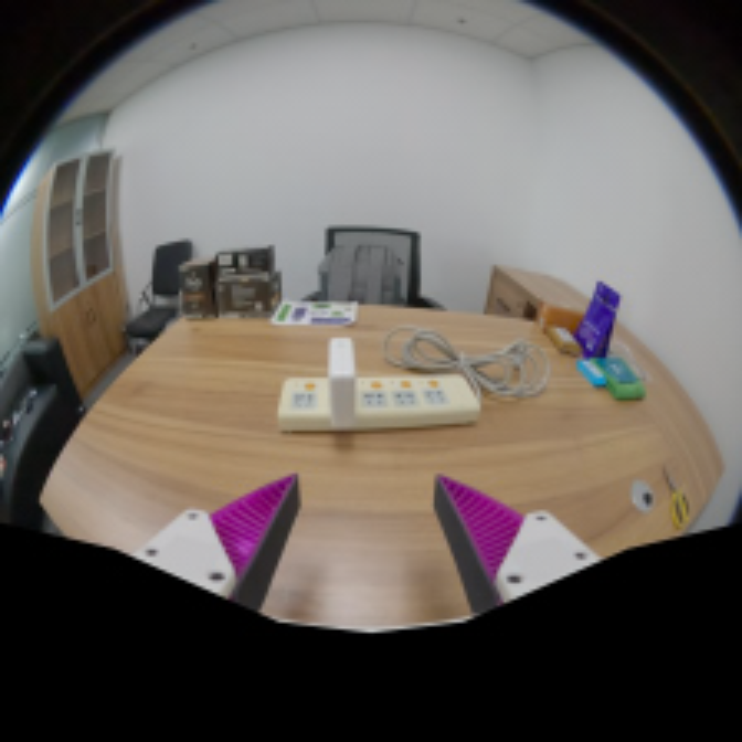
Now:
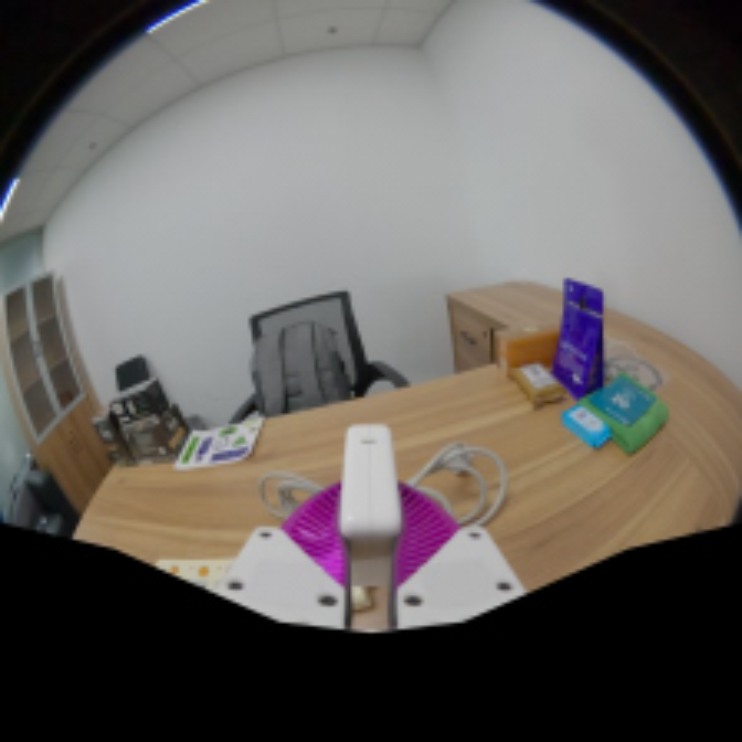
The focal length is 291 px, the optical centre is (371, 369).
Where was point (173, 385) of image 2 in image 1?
hidden
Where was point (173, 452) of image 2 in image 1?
[270, 309]
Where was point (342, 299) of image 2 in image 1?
[412, 238]
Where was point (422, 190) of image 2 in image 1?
[496, 173]
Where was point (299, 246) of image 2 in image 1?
[376, 182]
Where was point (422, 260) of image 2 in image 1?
[478, 229]
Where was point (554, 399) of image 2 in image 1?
[573, 352]
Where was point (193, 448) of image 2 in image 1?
[287, 312]
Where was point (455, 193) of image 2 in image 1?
[522, 186]
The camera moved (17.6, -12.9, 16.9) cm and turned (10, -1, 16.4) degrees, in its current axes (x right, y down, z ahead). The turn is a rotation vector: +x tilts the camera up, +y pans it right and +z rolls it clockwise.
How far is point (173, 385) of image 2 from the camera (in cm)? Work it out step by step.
In image 1: hidden, so can't triangulate
Depth by eye ~ 163.2 cm
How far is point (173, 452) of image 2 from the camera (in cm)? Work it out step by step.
In image 1: (270, 309)
Lens distortion: too large to triangulate
Depth by eye ~ 47.9 cm
